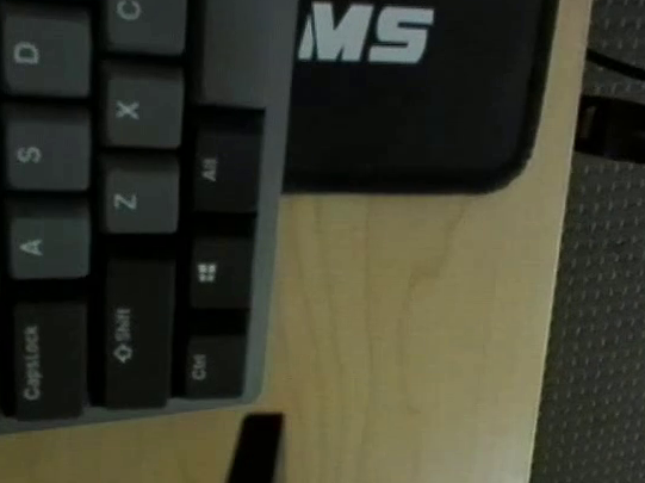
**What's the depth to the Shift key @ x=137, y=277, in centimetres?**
19.3 centimetres, roughly.

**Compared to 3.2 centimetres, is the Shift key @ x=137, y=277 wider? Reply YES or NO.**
NO

